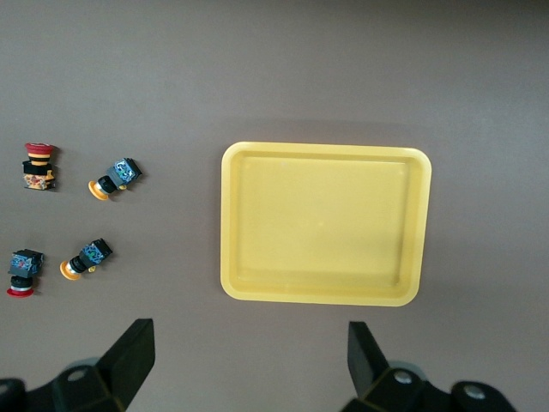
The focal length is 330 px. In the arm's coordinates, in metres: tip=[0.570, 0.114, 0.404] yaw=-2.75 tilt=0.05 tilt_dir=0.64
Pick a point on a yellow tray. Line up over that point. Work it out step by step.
Yellow tray: at (322, 221)
Going straight down, the gripper lands at: (278, 211)
Offset right in the picture ≈ 0.076 m
Offset up in the picture ≈ -0.016 m
Picture right, in the arm's axes = (cos(yaw), sin(yaw)) = (cos(-2.75), sin(-2.75)) = (-0.924, -0.382)
Picture up, in the arm's axes = (-sin(yaw), cos(yaw)) = (0.382, -0.924)
Move = offset right * picture right + offset up * picture up = 0.076 * (-0.924, -0.382) + (-0.016) * (0.382, -0.924) = (-0.076, -0.014) m
New position = tip + move = (0.570, 0.114) + (-0.076, -0.014) = (0.494, 0.100) m
Distance to move = sqrt((-0.076)^2 + (-0.014)^2) = 0.077 m
Lined up to begin with (within 0.02 m)? 0.077 >= 0.02, so no
